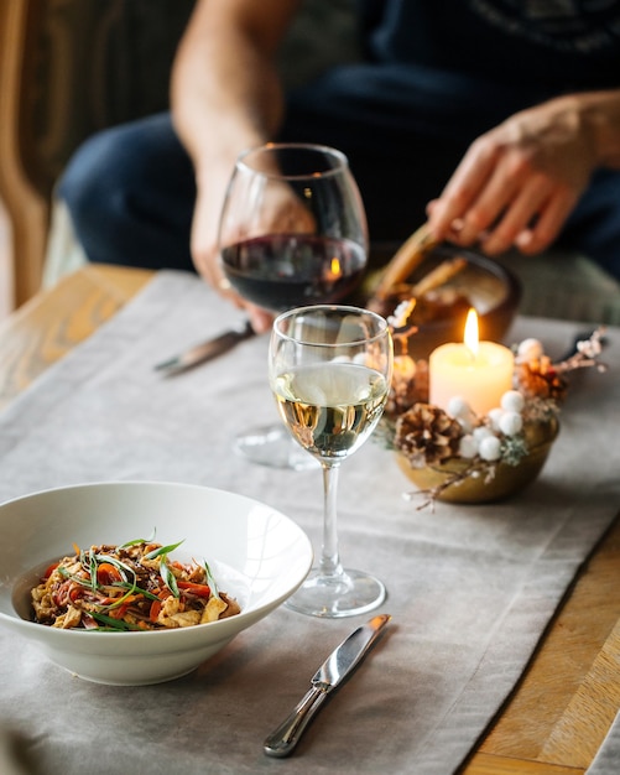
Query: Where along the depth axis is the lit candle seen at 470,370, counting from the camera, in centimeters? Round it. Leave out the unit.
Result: 115
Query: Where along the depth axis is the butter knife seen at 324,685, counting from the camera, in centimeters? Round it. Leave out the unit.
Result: 97
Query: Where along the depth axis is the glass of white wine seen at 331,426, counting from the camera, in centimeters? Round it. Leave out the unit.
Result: 101
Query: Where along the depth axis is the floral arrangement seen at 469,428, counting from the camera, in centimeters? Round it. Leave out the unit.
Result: 114
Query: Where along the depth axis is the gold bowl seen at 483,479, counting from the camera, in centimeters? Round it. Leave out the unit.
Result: 115
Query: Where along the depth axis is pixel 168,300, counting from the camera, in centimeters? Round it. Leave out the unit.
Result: 153
